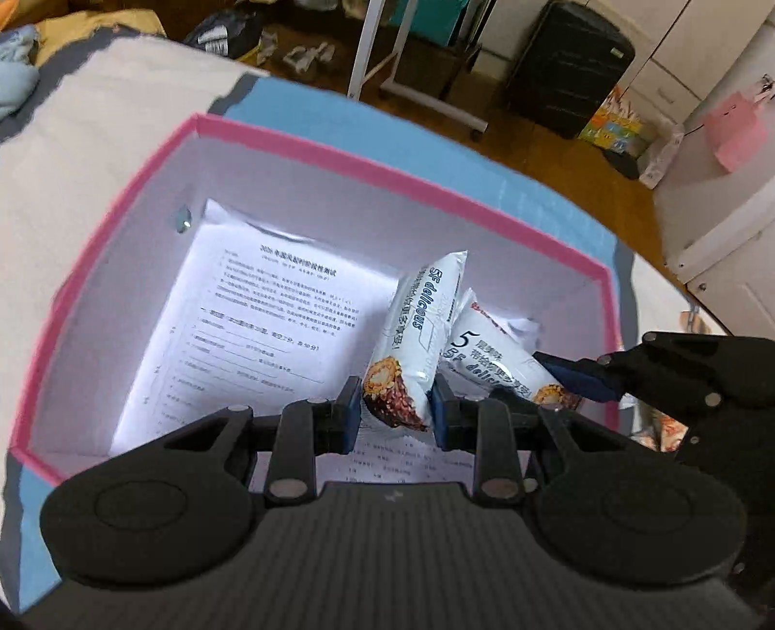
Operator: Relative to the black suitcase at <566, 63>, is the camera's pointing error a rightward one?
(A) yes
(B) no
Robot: B
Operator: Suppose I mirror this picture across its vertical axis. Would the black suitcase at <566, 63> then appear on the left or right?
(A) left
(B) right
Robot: A
